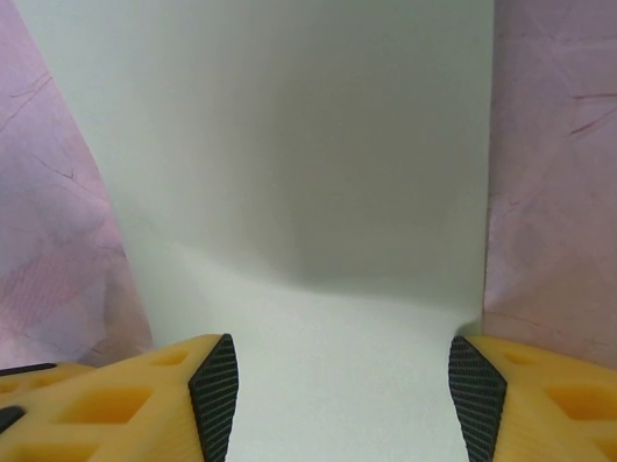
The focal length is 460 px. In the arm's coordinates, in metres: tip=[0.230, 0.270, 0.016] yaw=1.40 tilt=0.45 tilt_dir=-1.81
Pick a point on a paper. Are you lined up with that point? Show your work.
Paper: pixel (299, 113)
Going straight down, the gripper lands at: (364, 328)
Error right in the image ≈ -0.012 m
Error up in the image ≈ 0.048 m
Image right, in the arm's axes = (cos(yaw), sin(yaw)) = (cos(1.40), sin(1.40)) = (0.170, 0.985)
Image up, in the arm's axes = (-sin(yaw), cos(yaw)) = (-0.985, 0.170)
Move = error right × image right + error up × image up = -0.012 × (0.170, 0.985) + 0.048 × (-0.985, 0.170) = (-0.049, -0.004) m
New position = tip + move = (0.230, 0.270) + (-0.049, -0.004) = (0.181, 0.266) m
Length of the move = √((-0.049)² + (-0.004)²) = 0.049 m
Lined up (within 0.02 m)? 0.049 ≥ 0.02, so no
